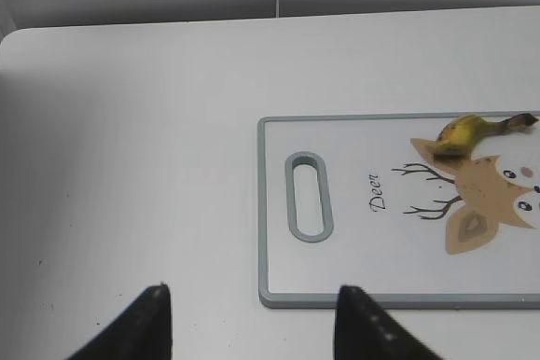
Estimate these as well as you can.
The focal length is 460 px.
The cutting board located at (392, 212) sits 33.0 centimetres from the gripper's fingertips.
